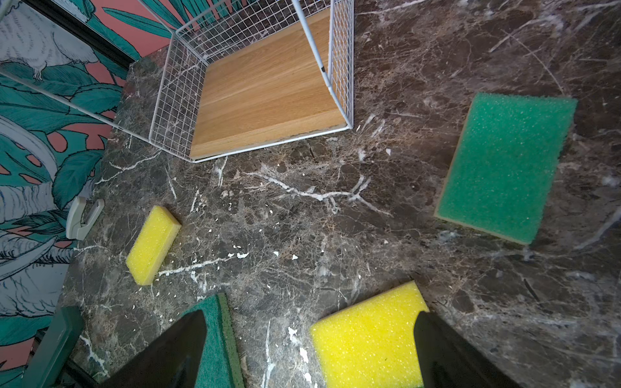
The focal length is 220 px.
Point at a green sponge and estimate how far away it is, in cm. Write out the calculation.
Pixel: (505, 159)
Edges: (483, 230), (526, 96)
Apparent span = sqrt((526 - 483)**2 + (230 - 96)**2) = 141 px
True span ~ 11.6 cm
Depth = focal length * true span / apparent span = 220 * 11.6 / 141 = 18.1 cm
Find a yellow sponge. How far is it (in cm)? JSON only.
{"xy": [160, 228], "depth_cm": 37.7}
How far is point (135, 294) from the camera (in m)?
0.40
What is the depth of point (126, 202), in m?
0.49
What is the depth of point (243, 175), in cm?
34.6
